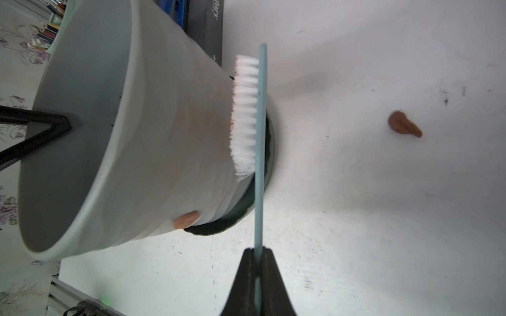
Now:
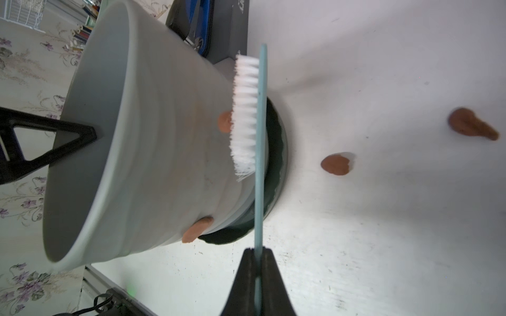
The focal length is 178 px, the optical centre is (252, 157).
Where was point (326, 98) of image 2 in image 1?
[294, 102]
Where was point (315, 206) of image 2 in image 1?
[285, 199]
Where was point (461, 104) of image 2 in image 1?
[397, 108]
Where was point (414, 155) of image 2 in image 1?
[364, 151]
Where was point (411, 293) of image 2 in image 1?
[363, 267]
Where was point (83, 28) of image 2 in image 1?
[47, 26]
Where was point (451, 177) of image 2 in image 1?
[391, 168]
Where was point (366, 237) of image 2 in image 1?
[328, 223]
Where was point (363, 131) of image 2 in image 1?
[324, 131]
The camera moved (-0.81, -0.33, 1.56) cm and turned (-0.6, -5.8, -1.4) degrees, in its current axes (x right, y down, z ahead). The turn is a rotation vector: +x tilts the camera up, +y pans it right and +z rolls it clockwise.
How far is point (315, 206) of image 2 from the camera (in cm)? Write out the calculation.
Same point in image 1: (285, 199)
Lens distortion: small
Without the rotation = (285, 199) rotated by (0.6, 5.8, 1.4) degrees = (303, 199)
Shift in x = 303 - 315 = -12 px
Pixels from centre = 303 - 252 = 51 px
Depth = (focal length × move right - pixels from centre × move ahead) / shift = (178 × (-0.81) - 51 × 1.56) / (-12) = (-144.18 - 79.56) / (-12) = -223.74 / (-12) = 18.6 cm
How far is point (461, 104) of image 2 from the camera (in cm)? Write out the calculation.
Same point in image 1: (397, 108)
Lens distortion: small
Without the rotation = (397, 108) rotated by (0.6, 5.8, 1.4) degrees = (432, 105)
Shift in x = 432 - 461 = -29 px
Pixels from centre = 432 - 252 = 180 px
Depth = (focal length × move right - pixels from centre × move ahead) / shift = (178 × (-0.81) - 180 × 1.56) / (-29) = (-144.18 - 280.8) / (-29) = -424.98 / (-29) = 14.7 cm
